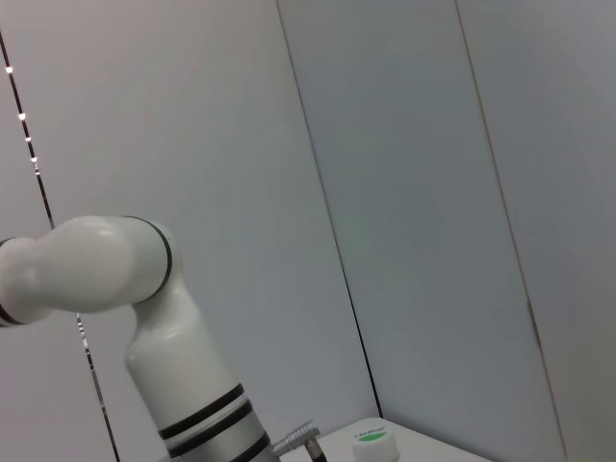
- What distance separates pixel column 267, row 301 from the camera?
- 88.9 cm
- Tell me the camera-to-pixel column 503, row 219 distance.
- 59.7 cm
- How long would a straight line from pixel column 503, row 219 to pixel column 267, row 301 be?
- 41.2 cm
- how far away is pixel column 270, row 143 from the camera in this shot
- 90.3 cm
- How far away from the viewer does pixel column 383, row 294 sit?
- 84.6 cm
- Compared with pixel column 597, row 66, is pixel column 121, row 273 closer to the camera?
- Yep
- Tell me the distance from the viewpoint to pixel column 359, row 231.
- 86.4 cm
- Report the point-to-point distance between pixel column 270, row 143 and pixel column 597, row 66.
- 52.6 cm
